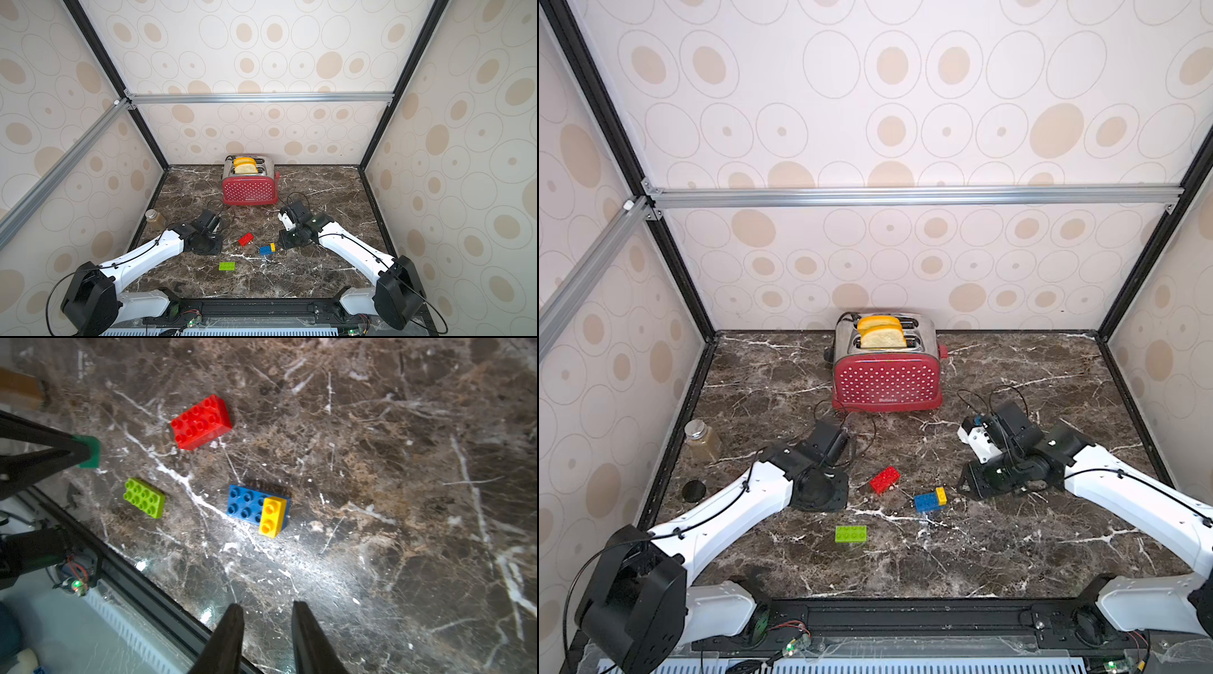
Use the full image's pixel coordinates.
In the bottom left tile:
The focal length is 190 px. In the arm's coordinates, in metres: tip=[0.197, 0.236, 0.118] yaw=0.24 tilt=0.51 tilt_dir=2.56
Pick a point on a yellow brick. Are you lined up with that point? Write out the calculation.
Yellow brick: pixel (273, 517)
Where the gripper would land: (306, 547)
Gap right in the image ≈ -0.023 m
Gap up in the image ≈ 0.033 m
Image right, in the arm's axes = (cos(yaw), sin(yaw)) = (cos(0.24), sin(0.24)) = (0.971, 0.238)
Image up, in the arm's axes = (-sin(yaw), cos(yaw)) = (-0.238, 0.971)
Move = gap right * image right + gap up * image up = -0.023 * (0.971, 0.238) + 0.033 * (-0.238, 0.971) = (-0.030, 0.027) m
Target = tip + move = (0.197, 0.236) + (-0.030, 0.027) = (0.167, 0.263) m
Distance to move = sqrt((-0.030)^2 + 0.027^2) = 0.040 m
Lined up (within 0.02 m)? 0.040 >= 0.02, so no
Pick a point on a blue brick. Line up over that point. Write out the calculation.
Blue brick: pixel (247, 503)
Where the gripper would land: (306, 547)
Gap right in the image ≈ -0.058 m
Gap up in the image ≈ 0.041 m
Image right, in the arm's axes = (cos(yaw), sin(yaw)) = (cos(0.24), sin(0.24)) = (0.971, 0.238)
Image up, in the arm's axes = (-sin(yaw), cos(yaw)) = (-0.238, 0.971)
Move = gap right * image right + gap up * image up = -0.058 * (0.971, 0.238) + 0.041 * (-0.238, 0.971) = (-0.066, 0.026) m
Target = tip + move = (0.197, 0.236) + (-0.066, 0.026) = (0.131, 0.262) m
Distance to move = sqrt((-0.066)^2 + 0.026^2) = 0.071 m
Lined up to begin with (within 0.02 m)? 0.071 >= 0.02, so no
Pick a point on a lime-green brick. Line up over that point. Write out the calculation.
Lime-green brick: pixel (144, 496)
Where the gripper would land: (306, 547)
Gap right in the image ≈ -0.222 m
Gap up in the image ≈ 0.042 m
Image right, in the arm's axes = (cos(yaw), sin(yaw)) = (cos(0.24), sin(0.24)) = (0.971, 0.238)
Image up, in the arm's axes = (-sin(yaw), cos(yaw)) = (-0.238, 0.971)
Move = gap right * image right + gap up * image up = -0.222 * (0.971, 0.238) + 0.042 * (-0.238, 0.971) = (-0.226, -0.012) m
Target = tip + move = (0.197, 0.236) + (-0.226, -0.012) = (-0.029, 0.224) m
Distance to move = sqrt((-0.226)^2 + (-0.012)^2) = 0.226 m
Lined up to begin with (within 0.02 m)? 0.226 >= 0.02, so no
